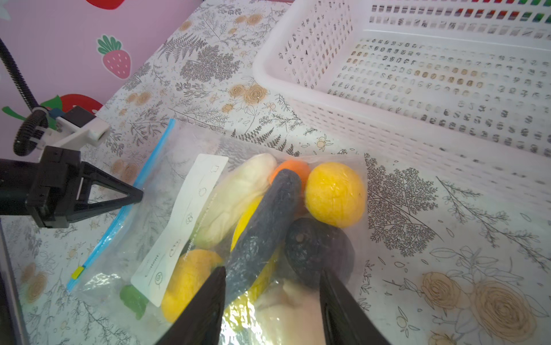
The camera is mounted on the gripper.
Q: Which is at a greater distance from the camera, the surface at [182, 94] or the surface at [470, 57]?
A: The surface at [182, 94].
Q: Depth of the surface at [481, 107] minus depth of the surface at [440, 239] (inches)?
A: Approximately 1.5 in.
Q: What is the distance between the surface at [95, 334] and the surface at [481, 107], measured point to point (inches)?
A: Approximately 21.1 in.
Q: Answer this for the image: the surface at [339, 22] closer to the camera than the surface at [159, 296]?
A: No.
